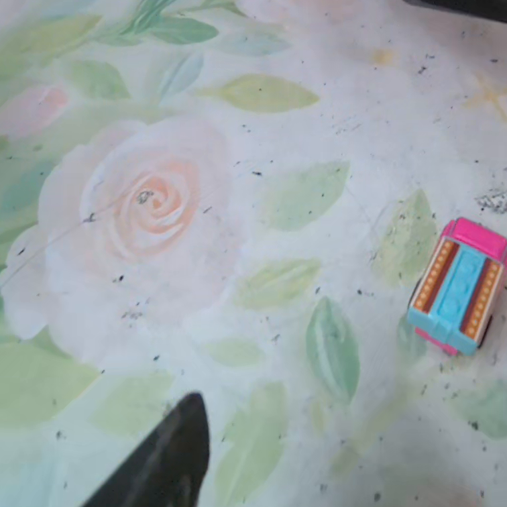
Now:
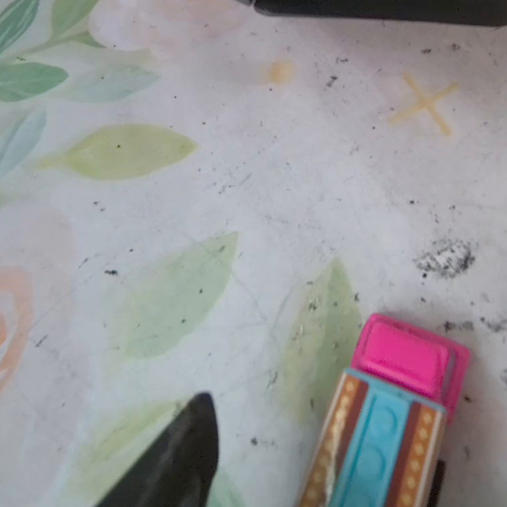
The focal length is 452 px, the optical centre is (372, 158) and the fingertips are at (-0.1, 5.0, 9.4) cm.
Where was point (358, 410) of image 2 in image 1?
[452, 257]
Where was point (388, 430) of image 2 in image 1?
[471, 271]
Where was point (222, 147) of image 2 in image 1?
[339, 103]
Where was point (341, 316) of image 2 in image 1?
[422, 226]
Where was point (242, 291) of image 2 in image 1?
[352, 200]
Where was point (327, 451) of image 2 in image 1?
[433, 276]
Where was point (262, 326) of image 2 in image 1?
[366, 223]
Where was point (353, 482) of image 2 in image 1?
[449, 293]
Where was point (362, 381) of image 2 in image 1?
[455, 243]
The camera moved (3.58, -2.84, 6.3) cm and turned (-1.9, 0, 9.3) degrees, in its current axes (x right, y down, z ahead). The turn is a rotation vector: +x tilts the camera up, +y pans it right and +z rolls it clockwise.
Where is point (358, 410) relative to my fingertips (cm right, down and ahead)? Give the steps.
Same point in image 1: (452, 257)
Lens distortion: small
Corrected for the turn = (452, 257) rotated by (1.9, 0, -9.3) degrees = (465, 227)
Disparity in y = 227 − 410 = -183 px
Pixels from centre = 227 − 158 = 69 px
Depth = (focal length × move down − pixels from centre × move ahead) / disparity = (452 × (-2.84) − 69 × 6.3) / (-183) = (-1283.68 − 434.7) / (-183) = -1718.38 / (-183) = 9.4 cm
Right of the camera ≈ -0.3 cm
Down from the camera ≈ 4.9 cm
From the fingertips = (right, down, depth) − fingertips = (-0.3, 4.9, 9.4) − (-0.1, 5.0, 9.4) = (-0.2, -0.1, 0.0) cm
Between the fingers? yes
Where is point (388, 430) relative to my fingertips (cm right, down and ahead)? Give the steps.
Same point in image 1: (471, 271)
Lens distortion: small
Corrected for the turn = (471, 271) rotated by (1.9, 0, -9.3) degrees = (486, 238)
Disparity in y = 238 − 430 = -192 px
Pixels from centre = 238 − 158 = 80 px
Depth = (focal length × move down − pixels from centre × move ahead) / disparity = (452 × (-2.84) − 80 × 6.3) / (-192) = (-1283.68 − 504) / (-192) = -1787.68 / (-192) = 9.3 cm
Right of the camera ≈ 0.3 cm
Down from the camera ≈ 5.2 cm
From the fingertips = (right, down, depth) − fingertips = (0.3, 5.2, 9.3) − (-0.1, 5.0, 9.4) = (0.4, 0.2, -0.1) cm
Between the fingers? yes
